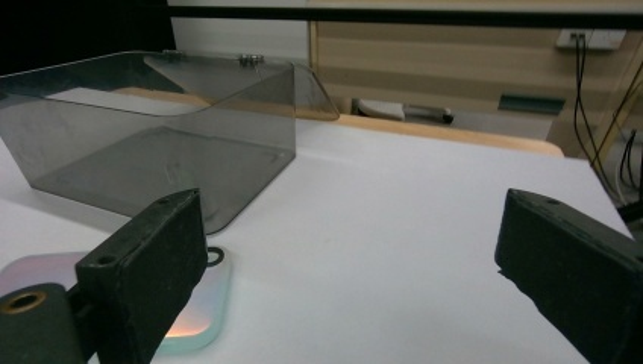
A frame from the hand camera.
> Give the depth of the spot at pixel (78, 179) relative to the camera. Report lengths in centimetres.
Roughly 27cm from the viewpoint.
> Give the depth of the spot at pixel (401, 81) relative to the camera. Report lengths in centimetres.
Roughly 138cm from the viewpoint.
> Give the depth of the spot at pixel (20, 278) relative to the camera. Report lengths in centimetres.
Roughly 22cm from the viewpoint.
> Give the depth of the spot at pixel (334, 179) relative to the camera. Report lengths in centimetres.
Roughly 33cm from the viewpoint.
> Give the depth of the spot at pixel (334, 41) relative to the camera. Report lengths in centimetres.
Roughly 140cm from the viewpoint.
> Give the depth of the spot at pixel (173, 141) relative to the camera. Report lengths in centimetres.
Roughly 21cm from the viewpoint.
